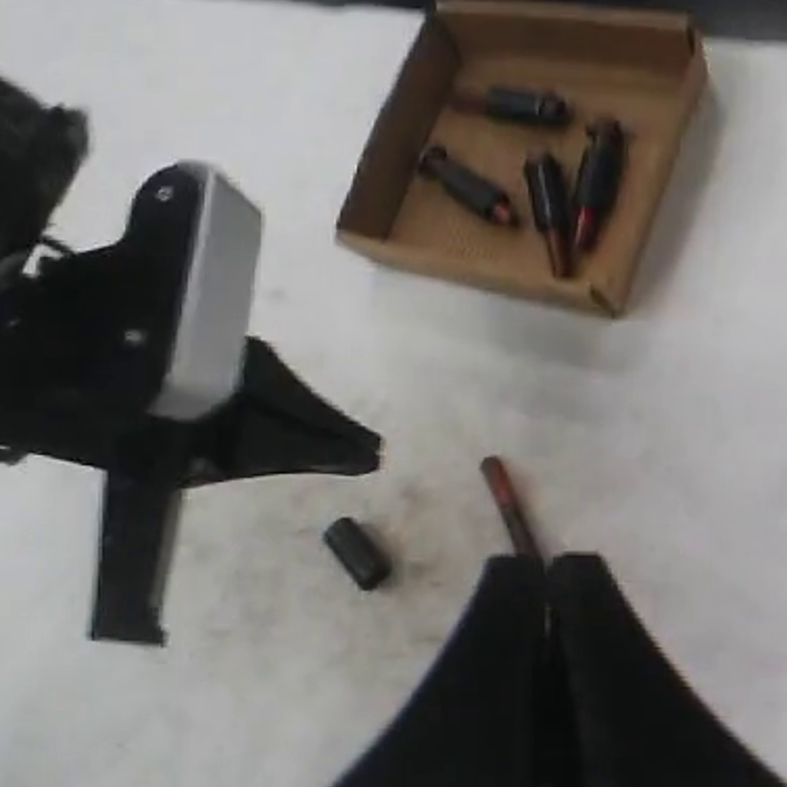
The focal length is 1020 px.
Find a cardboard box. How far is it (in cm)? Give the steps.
Pixel: (625, 65)
Endpoints: (474, 284), (573, 7)
Apparent span = √((573 − 474)² + (284 − 7)²) = 294 px
True span ≈ 15.9 cm
Depth = focal length × true span / apparent span = 1020 × 15.9 / 294 = 55.2 cm
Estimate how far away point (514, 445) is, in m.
0.493
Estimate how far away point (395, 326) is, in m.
0.546
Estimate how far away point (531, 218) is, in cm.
53.7
